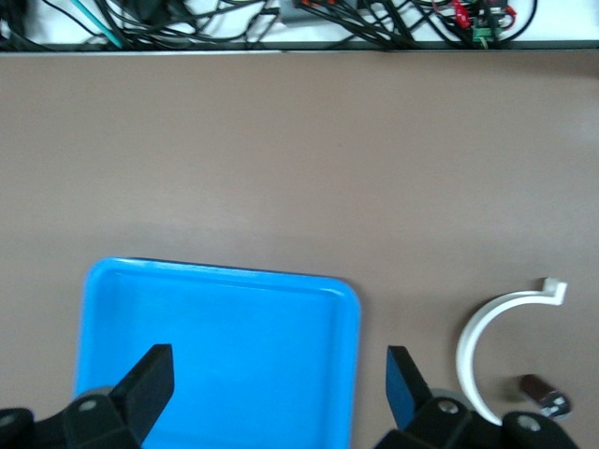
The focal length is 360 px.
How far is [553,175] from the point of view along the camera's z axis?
41.6cm

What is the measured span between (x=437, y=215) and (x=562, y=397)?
221 millimetres

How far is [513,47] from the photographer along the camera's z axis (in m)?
0.431

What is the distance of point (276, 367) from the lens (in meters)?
0.440

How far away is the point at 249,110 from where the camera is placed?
45.3 centimetres

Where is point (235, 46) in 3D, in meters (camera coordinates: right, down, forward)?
(-0.086, -0.234, 0.462)

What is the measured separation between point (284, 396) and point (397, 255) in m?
0.217

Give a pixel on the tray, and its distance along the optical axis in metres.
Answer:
(216,327), 0.448 metres

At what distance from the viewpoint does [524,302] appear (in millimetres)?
393

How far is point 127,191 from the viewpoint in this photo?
465 millimetres

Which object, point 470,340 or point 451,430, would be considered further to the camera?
point 470,340

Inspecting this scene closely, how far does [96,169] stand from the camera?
47.0cm

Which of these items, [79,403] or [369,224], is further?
[369,224]

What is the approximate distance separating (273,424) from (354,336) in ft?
0.505

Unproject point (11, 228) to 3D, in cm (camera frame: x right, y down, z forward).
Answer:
(-38.8, 0.0, 48.0)

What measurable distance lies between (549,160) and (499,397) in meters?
0.281

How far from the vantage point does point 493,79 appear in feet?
1.396

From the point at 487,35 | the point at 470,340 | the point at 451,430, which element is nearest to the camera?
the point at 451,430
